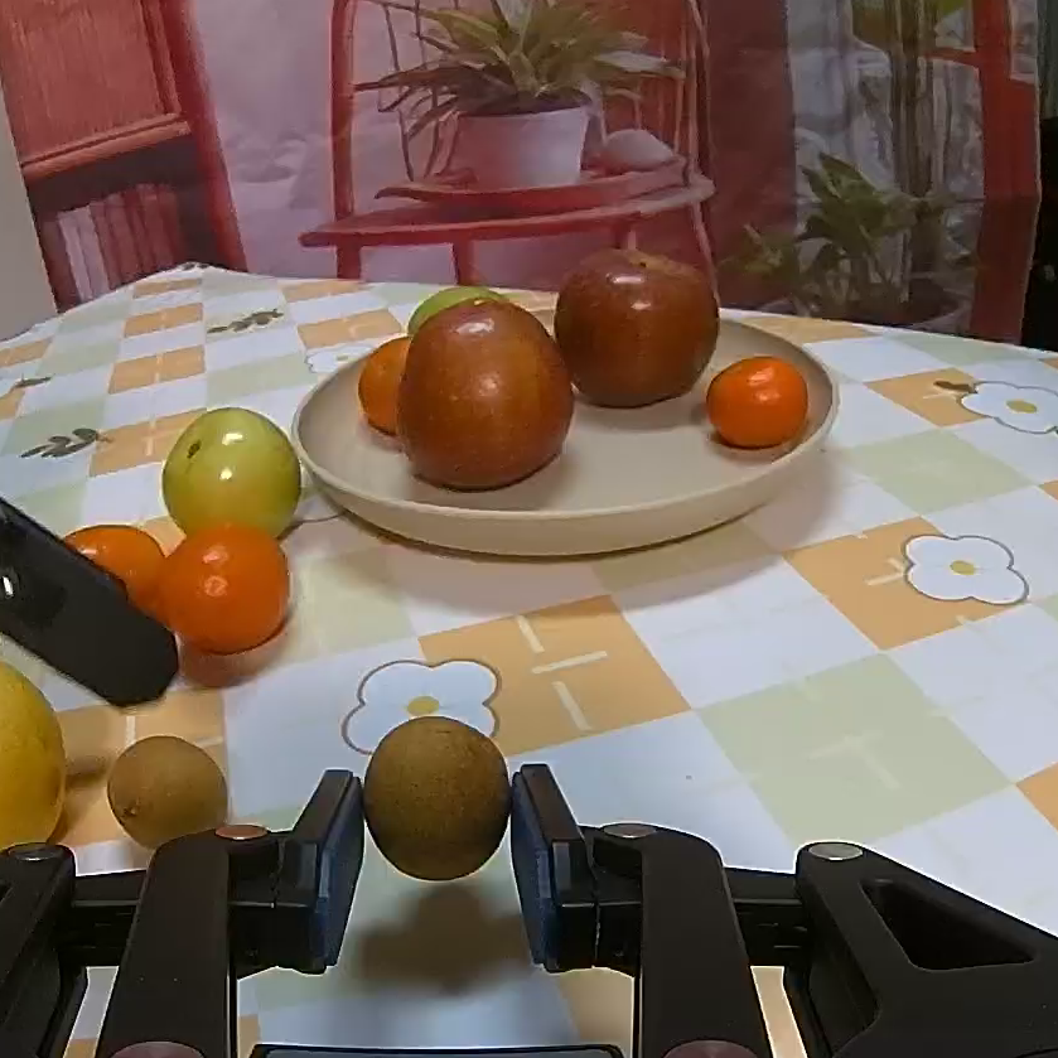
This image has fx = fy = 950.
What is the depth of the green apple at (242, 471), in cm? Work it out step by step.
Real size ≈ 4.4 cm
Edges: (163, 470), (299, 472)
Size in the image = sqrt((299 - 163)^2 + (472 - 470)^2) = 136 px
Distance from the camera = focal length * real size / size in the image = 950 * 4.4 / 136 = 30.7 cm
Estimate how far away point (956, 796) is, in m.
0.179
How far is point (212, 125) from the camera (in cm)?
85.9
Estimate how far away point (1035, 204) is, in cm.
101.3
